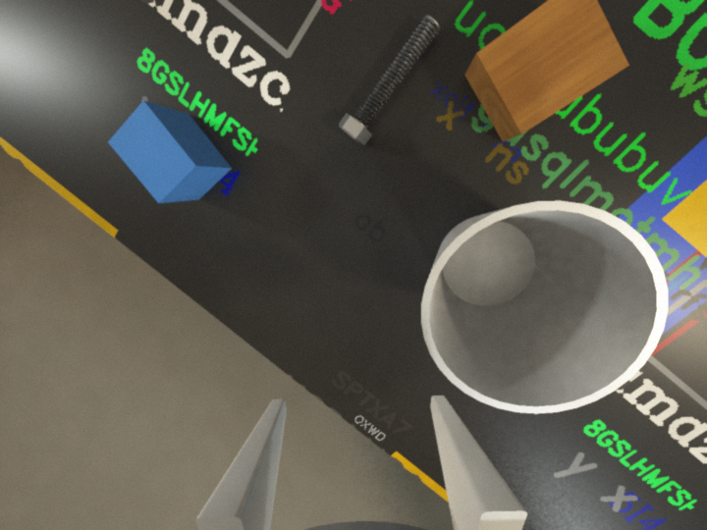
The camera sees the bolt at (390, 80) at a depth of 163 mm.
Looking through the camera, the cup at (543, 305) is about 166 mm away.
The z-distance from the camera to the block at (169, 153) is 166 mm.
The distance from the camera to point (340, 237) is 199 mm.
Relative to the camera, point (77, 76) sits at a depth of 201 mm.
